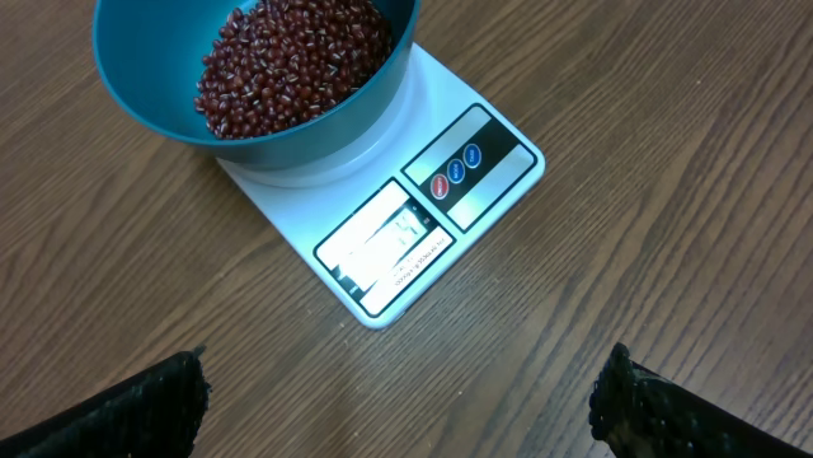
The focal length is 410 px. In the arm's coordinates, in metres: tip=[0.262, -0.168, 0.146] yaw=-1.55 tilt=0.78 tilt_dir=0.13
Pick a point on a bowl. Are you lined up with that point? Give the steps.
Bowl: at (154, 33)
Going straight down, the gripper lands at: (432, 371)
Error right in the picture: about -0.154 m
Error up in the picture: about 0.180 m
Picture right, in the arm's axes = (cos(yaw), sin(yaw)) = (cos(-1.55), sin(-1.55)) = (0.021, -1.000)
Picture up, in the arm's axes = (-sin(yaw), cos(yaw)) = (1.000, 0.021)
Move = error right * picture right + error up * picture up = -0.154 * (0.021, -1.000) + 0.180 * (1.000, 0.021) = (0.177, 0.158) m
New position = tip + move = (0.262, -0.168) + (0.177, 0.158) = (0.439, -0.010) m
Length of the move = sqrt(0.177^2 + 0.158^2) = 0.237 m
Lined up (within 0.02 m)? 0.237 >= 0.02, so no
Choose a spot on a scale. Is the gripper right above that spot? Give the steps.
Scale: at (382, 210)
Going straight down, the gripper lands at: (432, 371)
Error right in the picture: about -0.028 m
Error up in the picture: about 0.092 m
Picture right, in the arm's axes = (cos(yaw), sin(yaw)) = (cos(-1.55), sin(-1.55)) = (0.021, -1.000)
Picture up, in the arm's axes = (-sin(yaw), cos(yaw)) = (1.000, 0.021)
Move = error right * picture right + error up * picture up = -0.028 * (0.021, -1.000) + 0.092 * (1.000, 0.021) = (0.091, 0.030) m
New position = tip + move = (0.262, -0.168) + (0.091, 0.030) = (0.353, -0.138) m
Length of the move = sqrt(0.091^2 + 0.030^2) = 0.096 m
Lined up (within 0.02 m)? 0.096 >= 0.02, so no
